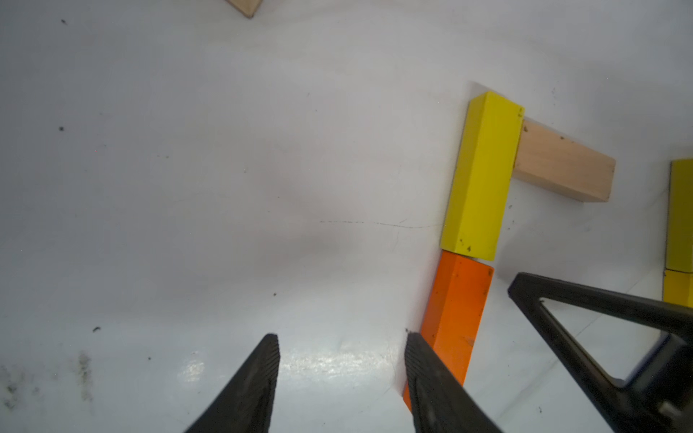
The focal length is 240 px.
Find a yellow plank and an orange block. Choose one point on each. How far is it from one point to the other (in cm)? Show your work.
Yellow plank: at (494, 114), depth ~ 13.8 cm
Orange block: at (463, 277), depth ~ 13.9 cm
Difference in the image plane ~ 8.8 cm
Depth difference = 13.9 - 13.8 = 0.1 cm
Distance = sqrt(difference in the image plane**2 + depth difference**2) = sqrt(8.8**2 + 0.1**2) = 8.8 cm
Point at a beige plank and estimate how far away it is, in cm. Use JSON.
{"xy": [557, 164], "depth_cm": 15.4}
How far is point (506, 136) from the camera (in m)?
0.14
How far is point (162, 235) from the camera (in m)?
0.11
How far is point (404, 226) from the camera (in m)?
0.14
